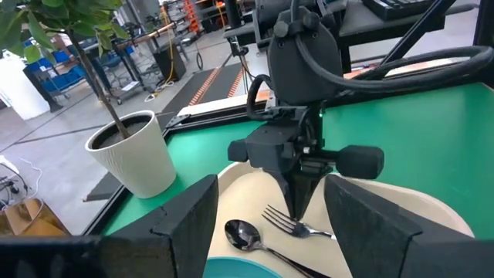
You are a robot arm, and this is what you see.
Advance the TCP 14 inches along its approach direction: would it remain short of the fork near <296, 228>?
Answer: no
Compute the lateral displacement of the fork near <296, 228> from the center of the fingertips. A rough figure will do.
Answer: right: 5 centimeters
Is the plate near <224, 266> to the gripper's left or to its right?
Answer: left
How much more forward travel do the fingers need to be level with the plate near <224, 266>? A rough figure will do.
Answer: 13 centimeters
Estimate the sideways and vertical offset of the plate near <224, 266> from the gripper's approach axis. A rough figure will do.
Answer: left: 4 centimeters / down: 19 centimeters
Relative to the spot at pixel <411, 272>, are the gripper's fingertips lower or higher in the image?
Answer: higher
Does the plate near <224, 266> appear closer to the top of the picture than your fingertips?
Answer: no
